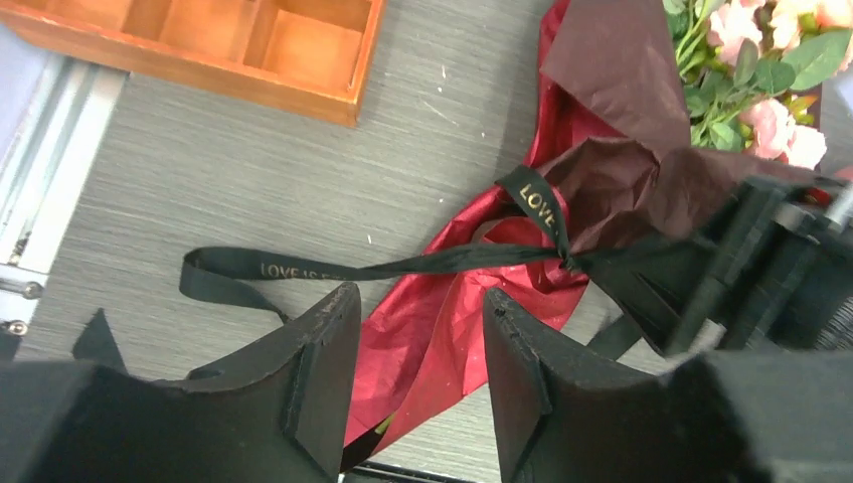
Question: To push the peach rose at (732, 22) off the farther of the photo's left and right edges, which side of it do I poke, right or left?
(1) left
(2) right
Answer: 2

Question: To push the peach rose at (732, 22) toward the gripper, which side of it should your hand go on, left or right, as seen from the camera?
(1) left
(2) right
Answer: 2

